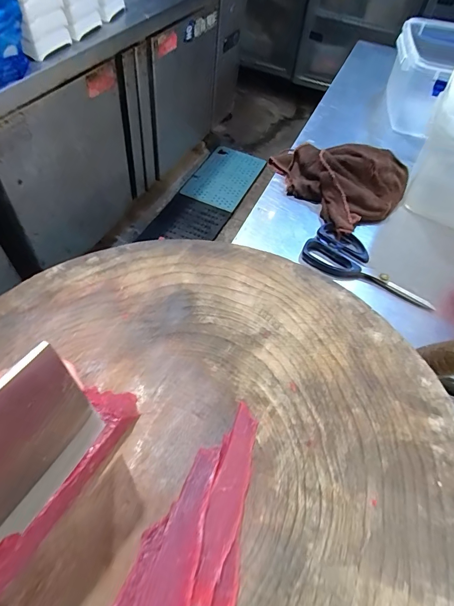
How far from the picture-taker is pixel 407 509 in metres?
0.228

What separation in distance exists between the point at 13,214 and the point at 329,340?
0.945 meters

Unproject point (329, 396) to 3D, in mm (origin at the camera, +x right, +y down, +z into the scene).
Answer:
(78, 71, 271)

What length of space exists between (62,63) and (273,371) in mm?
943

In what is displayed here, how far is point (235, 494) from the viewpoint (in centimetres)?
22.0

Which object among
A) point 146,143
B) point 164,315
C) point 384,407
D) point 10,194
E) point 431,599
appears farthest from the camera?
point 146,143

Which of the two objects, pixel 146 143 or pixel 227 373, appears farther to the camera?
pixel 146 143

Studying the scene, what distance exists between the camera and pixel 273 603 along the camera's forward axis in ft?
0.644

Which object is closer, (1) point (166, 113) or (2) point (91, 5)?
(2) point (91, 5)

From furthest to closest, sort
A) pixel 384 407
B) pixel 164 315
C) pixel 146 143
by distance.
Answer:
1. pixel 146 143
2. pixel 164 315
3. pixel 384 407

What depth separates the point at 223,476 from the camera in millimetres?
222

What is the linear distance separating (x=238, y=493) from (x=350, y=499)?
0.074 m

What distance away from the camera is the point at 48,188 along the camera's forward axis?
3.233 feet

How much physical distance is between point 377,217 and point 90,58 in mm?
825

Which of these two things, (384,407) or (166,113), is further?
(166,113)

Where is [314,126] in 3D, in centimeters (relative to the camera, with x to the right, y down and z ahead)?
(17.7, -35.6, 71.7)

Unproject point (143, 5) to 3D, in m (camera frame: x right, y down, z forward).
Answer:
(-0.270, -0.968, 1.157)

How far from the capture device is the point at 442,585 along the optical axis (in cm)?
20.5

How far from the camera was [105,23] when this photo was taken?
93.4 centimetres

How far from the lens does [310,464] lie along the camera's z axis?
24.1cm

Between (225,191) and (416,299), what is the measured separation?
1520mm

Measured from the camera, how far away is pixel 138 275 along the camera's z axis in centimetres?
32.4

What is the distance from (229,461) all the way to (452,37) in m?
0.978
